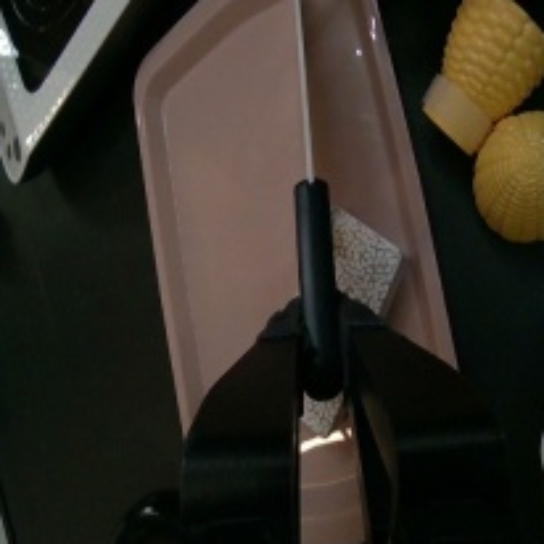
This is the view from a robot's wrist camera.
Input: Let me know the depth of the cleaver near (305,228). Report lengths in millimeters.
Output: 136
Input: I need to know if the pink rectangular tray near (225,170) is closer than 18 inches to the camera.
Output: Yep
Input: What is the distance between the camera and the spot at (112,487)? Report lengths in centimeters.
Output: 27.4
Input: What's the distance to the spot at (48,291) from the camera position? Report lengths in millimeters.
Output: 307
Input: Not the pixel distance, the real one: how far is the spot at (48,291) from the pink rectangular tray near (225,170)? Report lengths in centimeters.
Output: 16.3
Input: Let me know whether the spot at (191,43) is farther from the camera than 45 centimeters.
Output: Nope
